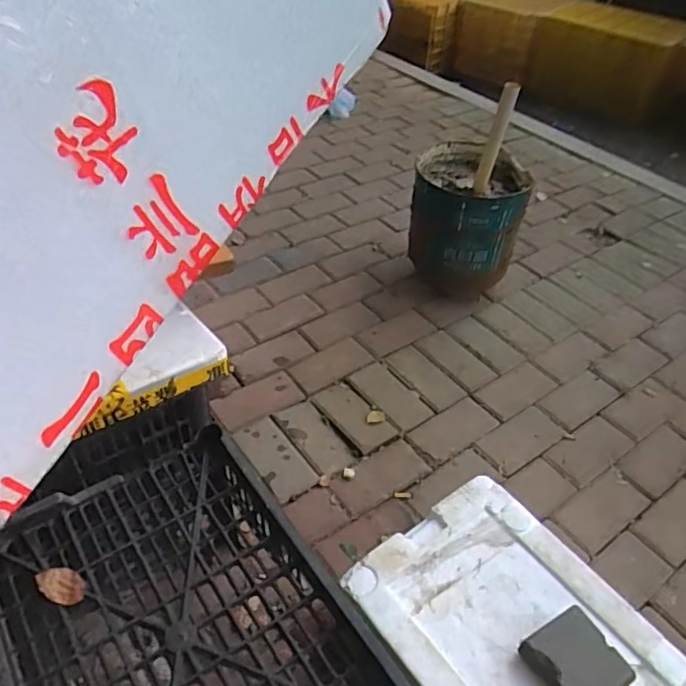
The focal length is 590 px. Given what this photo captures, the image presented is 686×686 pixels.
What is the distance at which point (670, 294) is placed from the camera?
1.560 metres

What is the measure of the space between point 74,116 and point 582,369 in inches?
50.45

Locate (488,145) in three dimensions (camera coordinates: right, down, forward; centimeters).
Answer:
(33.1, -44.8, 133.3)

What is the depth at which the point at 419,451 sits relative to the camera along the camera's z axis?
1.188 m

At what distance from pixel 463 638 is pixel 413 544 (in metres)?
0.134

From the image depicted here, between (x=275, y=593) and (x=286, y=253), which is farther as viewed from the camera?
(x=286, y=253)

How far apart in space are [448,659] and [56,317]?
2.220 feet

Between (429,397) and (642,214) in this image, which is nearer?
(429,397)

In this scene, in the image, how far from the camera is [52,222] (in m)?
0.266

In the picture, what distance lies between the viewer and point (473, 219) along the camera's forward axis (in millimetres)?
1331

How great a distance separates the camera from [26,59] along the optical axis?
240mm

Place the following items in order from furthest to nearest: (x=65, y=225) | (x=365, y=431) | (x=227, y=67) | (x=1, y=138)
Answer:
(x=365, y=431) > (x=227, y=67) > (x=65, y=225) > (x=1, y=138)

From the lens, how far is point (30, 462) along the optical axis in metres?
0.285

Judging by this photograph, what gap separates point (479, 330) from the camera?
4.734ft

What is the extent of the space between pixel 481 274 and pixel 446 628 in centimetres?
94.8

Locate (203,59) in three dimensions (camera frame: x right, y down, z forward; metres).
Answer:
(-0.072, -0.147, 0.303)

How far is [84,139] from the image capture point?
0.265 m

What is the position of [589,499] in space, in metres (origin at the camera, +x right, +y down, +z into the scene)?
(0.472, 0.299, 1.123)

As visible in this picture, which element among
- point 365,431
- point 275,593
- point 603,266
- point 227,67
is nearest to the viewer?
point 227,67

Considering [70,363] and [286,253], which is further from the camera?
[286,253]

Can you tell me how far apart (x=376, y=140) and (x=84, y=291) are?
2025 millimetres

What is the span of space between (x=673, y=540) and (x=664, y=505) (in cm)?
6.5

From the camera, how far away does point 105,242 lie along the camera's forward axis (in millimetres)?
288
